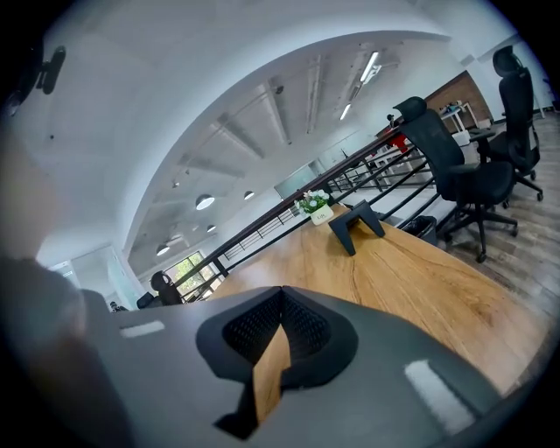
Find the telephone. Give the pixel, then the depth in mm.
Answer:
[344, 229], 334 mm

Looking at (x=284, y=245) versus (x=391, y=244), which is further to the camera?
(x=284, y=245)

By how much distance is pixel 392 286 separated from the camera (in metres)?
0.173

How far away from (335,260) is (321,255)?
7.5cm

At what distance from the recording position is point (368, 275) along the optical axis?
232mm

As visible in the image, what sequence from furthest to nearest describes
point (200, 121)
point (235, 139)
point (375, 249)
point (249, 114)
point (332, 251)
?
point (235, 139), point (249, 114), point (200, 121), point (332, 251), point (375, 249)

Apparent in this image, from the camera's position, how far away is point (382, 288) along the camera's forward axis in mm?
184

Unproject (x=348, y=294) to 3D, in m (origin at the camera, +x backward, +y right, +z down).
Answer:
(-0.225, 0.132, 0.140)

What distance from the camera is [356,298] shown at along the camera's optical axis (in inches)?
8.03

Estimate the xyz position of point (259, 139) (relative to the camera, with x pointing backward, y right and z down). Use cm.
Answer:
(-421.7, -77.0, -296.7)

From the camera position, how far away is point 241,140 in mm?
3702

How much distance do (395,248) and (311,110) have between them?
518.7 cm

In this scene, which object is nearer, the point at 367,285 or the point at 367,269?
the point at 367,285

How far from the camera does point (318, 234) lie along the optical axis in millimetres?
606

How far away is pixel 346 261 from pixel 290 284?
0.177m

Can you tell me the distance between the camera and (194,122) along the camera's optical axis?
97.8cm

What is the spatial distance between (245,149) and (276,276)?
488.2 cm

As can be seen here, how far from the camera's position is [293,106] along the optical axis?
128.73 inches
